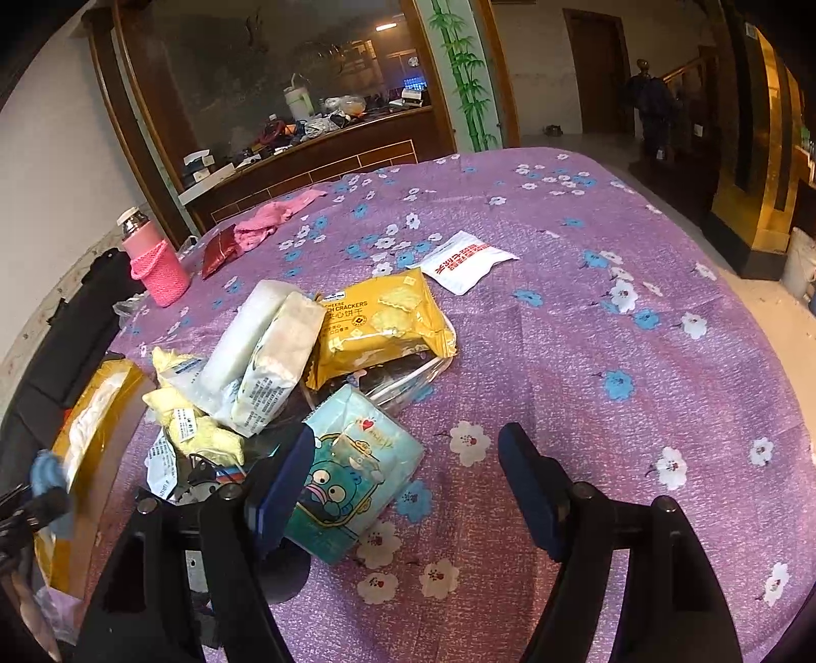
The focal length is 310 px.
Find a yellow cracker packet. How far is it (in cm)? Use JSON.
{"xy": [377, 321], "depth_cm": 16.4}
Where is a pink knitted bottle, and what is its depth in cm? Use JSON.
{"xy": [152, 270], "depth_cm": 37.4}
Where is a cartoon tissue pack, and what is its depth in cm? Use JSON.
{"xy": [352, 468], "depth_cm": 13.4}
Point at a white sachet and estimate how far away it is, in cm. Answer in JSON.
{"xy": [464, 260], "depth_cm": 26.1}
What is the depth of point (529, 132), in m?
3.205
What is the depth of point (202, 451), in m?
0.138
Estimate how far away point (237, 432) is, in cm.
14.4
